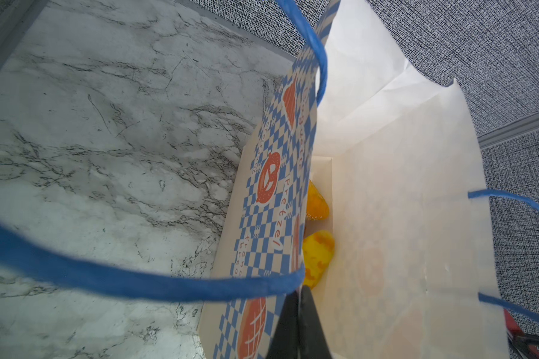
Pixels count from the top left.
Operator: Relative to the hand, does the yellow pastry seen at (322, 248) fall on the left or right?
A: right
B: left
Robot: A
Operator: Should the jaws be shifted right to match up with the paper bag seen at (400, 126)?
A: Yes
B: No
Robot: A
Operator: How far away along the pointing direction is the paper bag seen at (400, 126) from the gripper fingertips?
A: 3 inches
B: 2 inches
C: 16 inches
D: 7 inches
Robot: D
Operator: How far forward must the end effector still travel before its fingertips draw level with the yellow pastry seen at (322, 248)?
A: 3 inches
B: 7 inches
C: 2 inches
D: 5 inches
Robot: B
